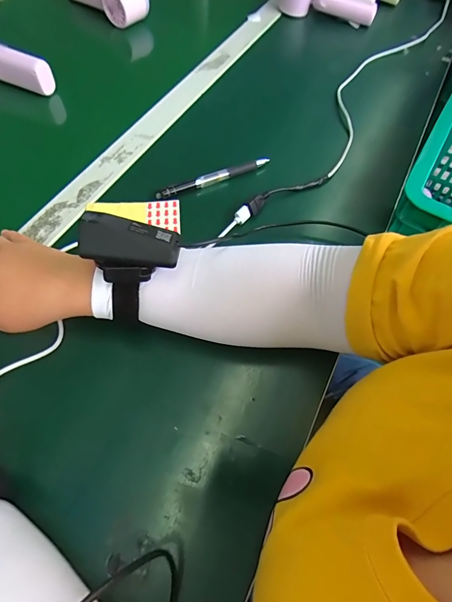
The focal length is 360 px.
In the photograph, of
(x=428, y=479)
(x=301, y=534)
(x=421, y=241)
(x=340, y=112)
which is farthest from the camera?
(x=340, y=112)

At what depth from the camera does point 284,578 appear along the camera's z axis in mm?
193

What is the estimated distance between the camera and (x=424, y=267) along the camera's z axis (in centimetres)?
21.7

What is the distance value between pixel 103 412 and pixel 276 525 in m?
0.172

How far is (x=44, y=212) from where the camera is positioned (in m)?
0.382

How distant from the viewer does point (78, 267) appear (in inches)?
10.90

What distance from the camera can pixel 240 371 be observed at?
1.011 feet

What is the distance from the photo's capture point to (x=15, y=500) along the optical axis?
0.243m

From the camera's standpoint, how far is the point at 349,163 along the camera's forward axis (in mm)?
443

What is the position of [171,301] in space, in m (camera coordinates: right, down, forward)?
(-0.044, 0.000, 0.287)

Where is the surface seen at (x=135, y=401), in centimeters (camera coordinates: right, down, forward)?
(-8.2, 9.1, 32.6)

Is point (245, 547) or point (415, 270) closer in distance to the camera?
point (415, 270)

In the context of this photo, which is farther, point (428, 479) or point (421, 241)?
point (421, 241)

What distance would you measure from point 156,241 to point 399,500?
0.697 ft

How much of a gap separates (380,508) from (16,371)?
11.00 inches

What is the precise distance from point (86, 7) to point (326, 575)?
2.773 ft

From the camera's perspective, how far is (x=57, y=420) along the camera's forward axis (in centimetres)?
29.8

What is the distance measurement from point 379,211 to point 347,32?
1.391 ft

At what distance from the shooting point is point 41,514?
0.248m

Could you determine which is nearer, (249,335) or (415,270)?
(415,270)

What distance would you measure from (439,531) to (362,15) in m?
0.733

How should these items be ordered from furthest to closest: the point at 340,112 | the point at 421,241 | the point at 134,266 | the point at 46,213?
the point at 340,112, the point at 46,213, the point at 134,266, the point at 421,241

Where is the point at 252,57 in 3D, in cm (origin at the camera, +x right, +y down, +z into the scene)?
(4.0, -36.7, 53.1)
